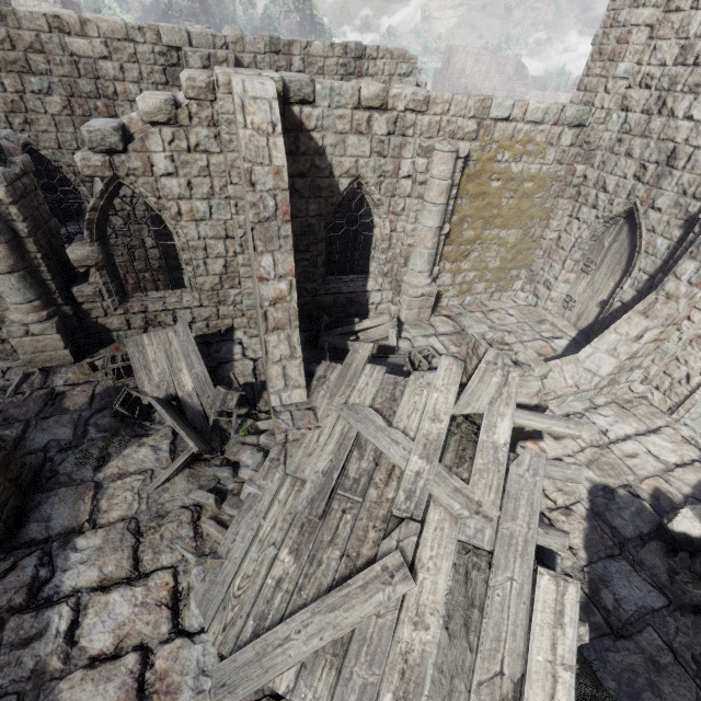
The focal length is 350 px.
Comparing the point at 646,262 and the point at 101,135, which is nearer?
the point at 101,135

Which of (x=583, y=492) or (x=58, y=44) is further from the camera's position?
(x=58, y=44)

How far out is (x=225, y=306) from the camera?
9914 mm

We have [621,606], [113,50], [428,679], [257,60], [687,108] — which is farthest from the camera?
[257,60]

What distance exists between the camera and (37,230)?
7.53 metres

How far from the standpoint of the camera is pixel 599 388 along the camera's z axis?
916 centimetres

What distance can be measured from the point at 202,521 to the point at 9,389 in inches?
232

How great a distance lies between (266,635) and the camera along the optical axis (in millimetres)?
4703

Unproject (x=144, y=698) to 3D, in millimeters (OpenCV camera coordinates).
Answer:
(-2605, 4387, 4422)

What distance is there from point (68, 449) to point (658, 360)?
13735mm

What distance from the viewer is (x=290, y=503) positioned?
19.3 feet

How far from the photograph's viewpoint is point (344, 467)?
609 centimetres

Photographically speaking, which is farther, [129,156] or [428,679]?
[129,156]

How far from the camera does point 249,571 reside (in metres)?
5.37

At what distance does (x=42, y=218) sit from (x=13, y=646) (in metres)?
7.89

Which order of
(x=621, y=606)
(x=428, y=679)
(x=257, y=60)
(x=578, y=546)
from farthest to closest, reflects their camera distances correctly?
(x=257, y=60), (x=578, y=546), (x=621, y=606), (x=428, y=679)

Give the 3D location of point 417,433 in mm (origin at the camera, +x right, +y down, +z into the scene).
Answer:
(1164, 1429, 6055)

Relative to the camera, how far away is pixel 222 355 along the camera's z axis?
31.1 ft

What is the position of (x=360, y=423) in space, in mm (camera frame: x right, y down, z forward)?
(191, 1336, 6430)

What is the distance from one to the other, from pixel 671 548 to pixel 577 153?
10216mm

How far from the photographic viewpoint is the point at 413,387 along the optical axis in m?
6.76

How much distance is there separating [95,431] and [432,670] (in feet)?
24.2

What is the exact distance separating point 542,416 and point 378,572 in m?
3.62
